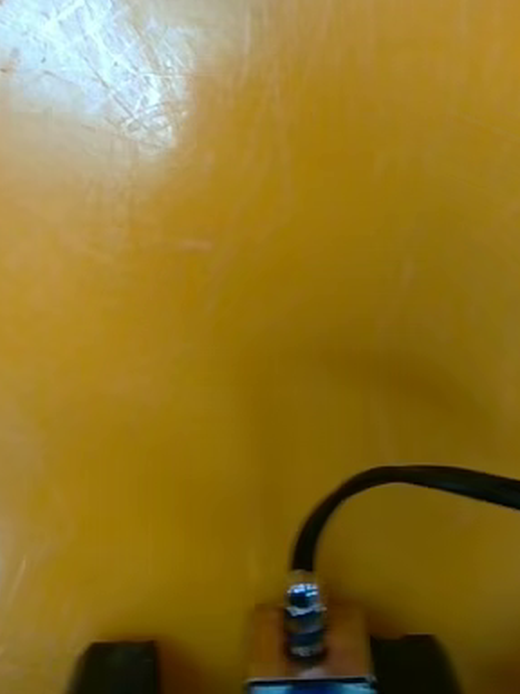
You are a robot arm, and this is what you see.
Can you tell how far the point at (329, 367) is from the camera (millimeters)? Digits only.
93

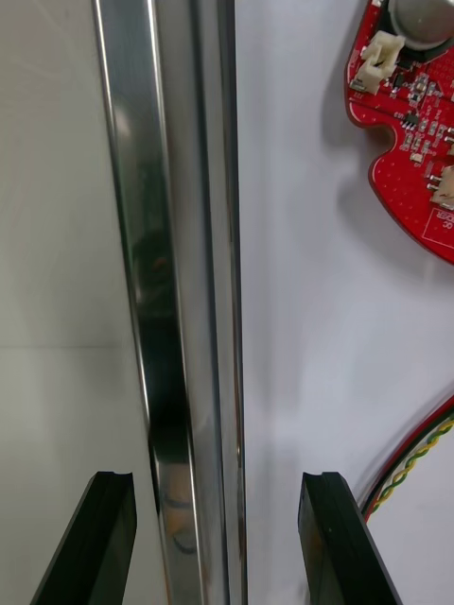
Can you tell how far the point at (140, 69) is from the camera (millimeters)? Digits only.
64

